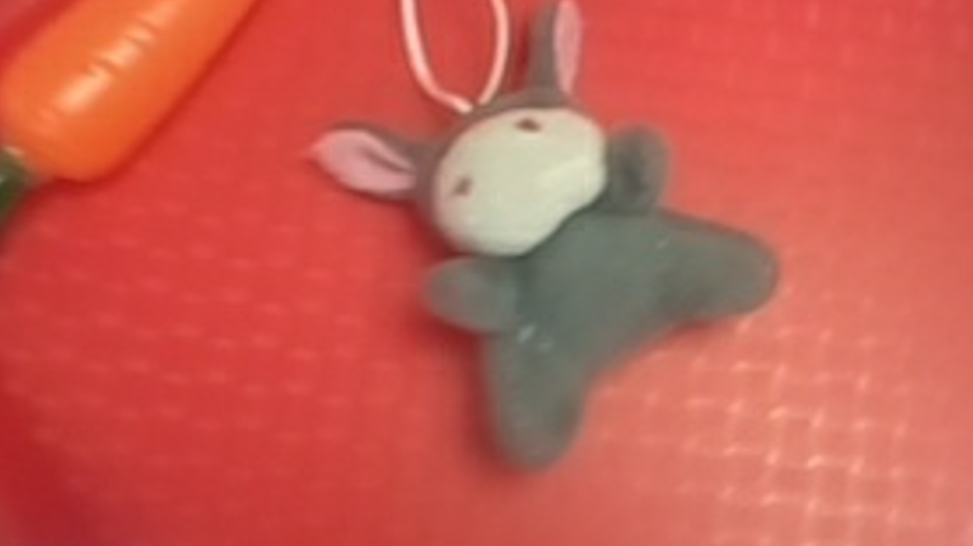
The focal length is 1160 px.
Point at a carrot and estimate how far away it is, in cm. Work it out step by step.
Pixel: (124, 54)
Edge pixels: (70, 4), (174, 108)
Size in pixels = √((174 − 70)² + (108 − 4)²) = 147 px
Actual size ≈ 2.7 cm
Distance = focal length × actual size / size in pixels = 1160 × 2.7 / 147 = 21.3 cm
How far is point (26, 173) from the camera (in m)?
0.216
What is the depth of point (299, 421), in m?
0.222
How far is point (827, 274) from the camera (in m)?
0.233
